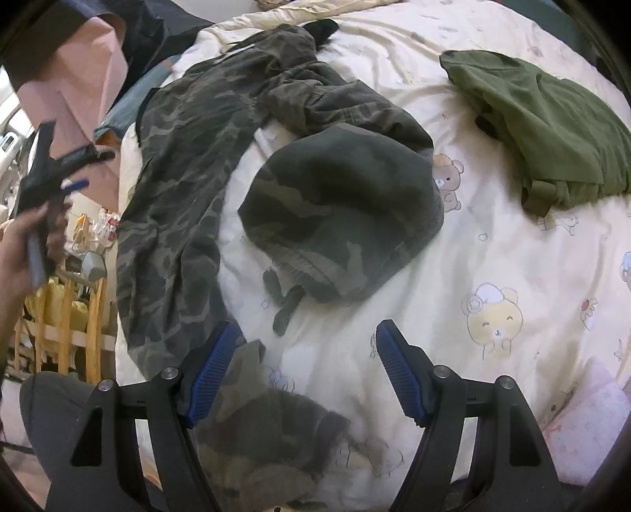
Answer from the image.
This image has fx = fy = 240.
<question>Find the distance between the surface at (398, 427) and the camera.
A) 0.134 metres B) 0.065 metres C) 0.032 metres D) 0.275 metres</question>
<answer>A</answer>
<question>Out of the surface at (278, 233) and the surface at (498, 260), which one is the farther away?
A) the surface at (278, 233) B) the surface at (498, 260)</question>
<answer>A</answer>
<question>Tell me the distance between the camera and the surface at (195, 305).
A) 0.262 metres B) 0.121 metres</question>
<answer>A</answer>
<question>Quick sanity check: the surface at (414, 259) more than 0.13 metres out from the camera?
A) No B) Yes</question>
<answer>B</answer>
<question>From this vantage point, how far off is the surface at (234, 127)?
A) 0.327 metres B) 0.590 metres</question>
<answer>A</answer>
<question>If I'm looking through this camera, how far away is the surface at (270, 345)?
A) 0.147 metres B) 0.229 metres</question>
<answer>B</answer>
